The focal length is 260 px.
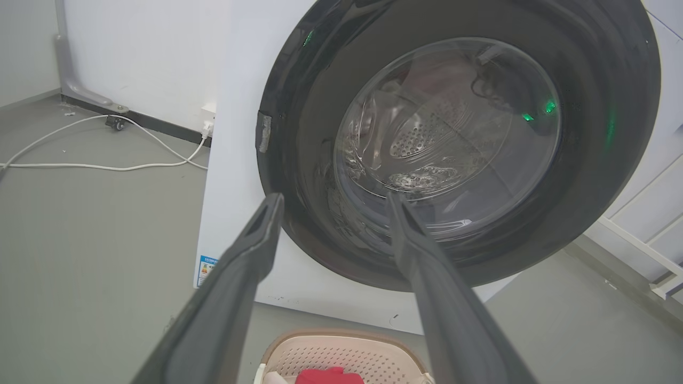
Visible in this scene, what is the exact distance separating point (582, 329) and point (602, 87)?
3.700 feet

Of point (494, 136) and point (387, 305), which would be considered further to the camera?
point (387, 305)

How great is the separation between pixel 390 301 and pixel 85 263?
2.236 ft

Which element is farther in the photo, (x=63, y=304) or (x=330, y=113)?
(x=63, y=304)

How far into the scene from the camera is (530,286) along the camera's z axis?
41.45 inches

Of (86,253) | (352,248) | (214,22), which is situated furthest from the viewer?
(214,22)

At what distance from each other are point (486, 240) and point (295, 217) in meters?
0.314

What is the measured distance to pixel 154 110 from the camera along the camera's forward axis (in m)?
0.965

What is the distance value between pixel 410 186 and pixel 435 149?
3.00 inches

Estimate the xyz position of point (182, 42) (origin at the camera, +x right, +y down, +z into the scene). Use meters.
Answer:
(-0.504, -0.453, 0.818)

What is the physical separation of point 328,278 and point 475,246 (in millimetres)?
283

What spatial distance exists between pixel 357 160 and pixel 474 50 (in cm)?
21.1

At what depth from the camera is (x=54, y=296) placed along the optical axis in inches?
18.78

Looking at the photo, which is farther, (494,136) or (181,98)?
(181,98)

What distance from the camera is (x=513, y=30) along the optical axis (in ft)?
0.881

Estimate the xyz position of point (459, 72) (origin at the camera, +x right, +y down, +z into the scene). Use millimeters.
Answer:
(152, -142, 328)

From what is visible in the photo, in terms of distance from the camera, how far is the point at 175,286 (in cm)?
58.0

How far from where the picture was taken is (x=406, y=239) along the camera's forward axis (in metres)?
0.077

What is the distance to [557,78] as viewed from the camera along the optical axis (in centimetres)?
29.3

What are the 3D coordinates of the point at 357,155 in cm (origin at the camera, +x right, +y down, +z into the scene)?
(2.7, -4.4, 41.0)

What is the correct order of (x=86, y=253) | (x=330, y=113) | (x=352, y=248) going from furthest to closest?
(x=86, y=253) > (x=352, y=248) > (x=330, y=113)

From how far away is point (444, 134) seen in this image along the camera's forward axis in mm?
402

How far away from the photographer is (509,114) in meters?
0.361
